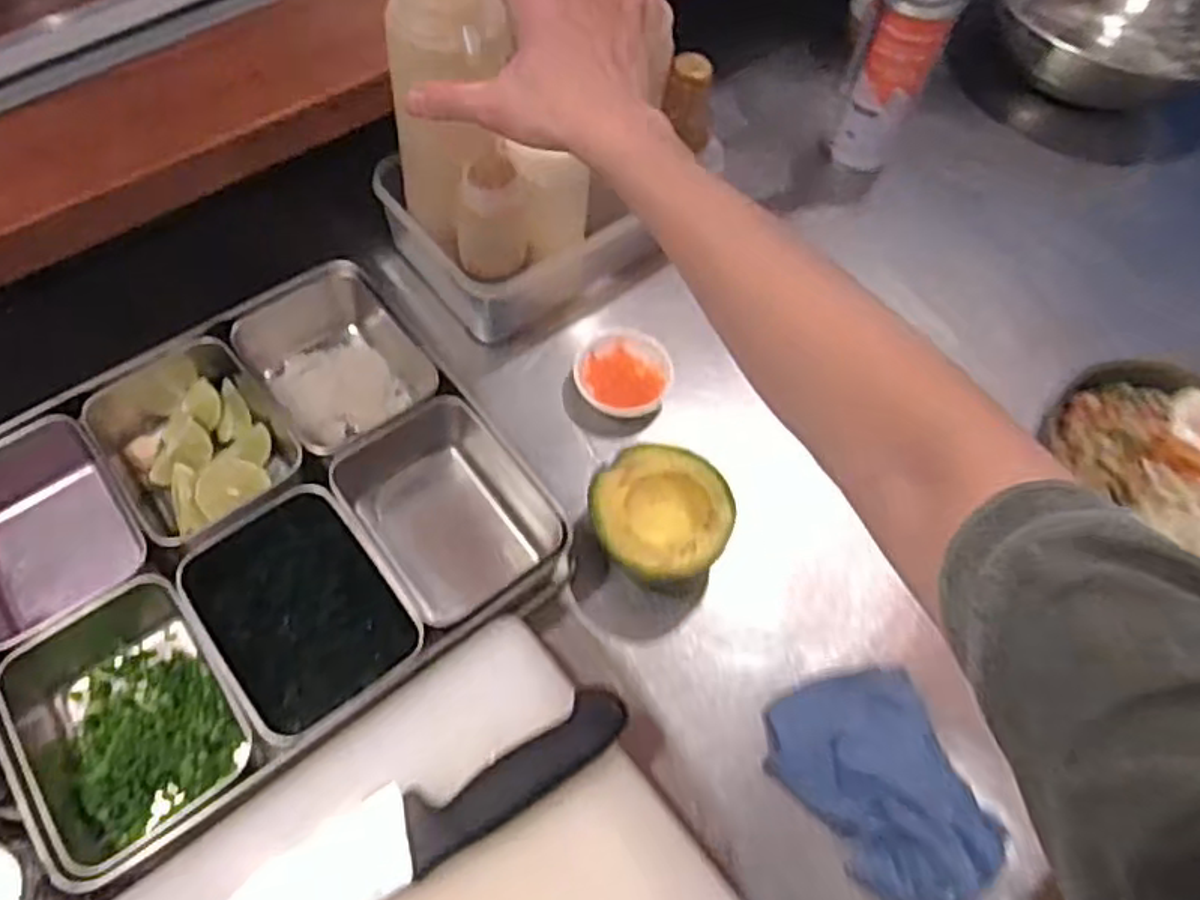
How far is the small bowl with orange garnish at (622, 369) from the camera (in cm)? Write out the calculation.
Edges: (571, 375), (673, 375)
Physical span ≈ 7.8 cm
Span in pixels = 673 - 571 = 102 px
Focal length ≈ 860 px
Distance = focal length * physical span / span in pixels = 860 * 7.8 / 102 = 65.8 cm
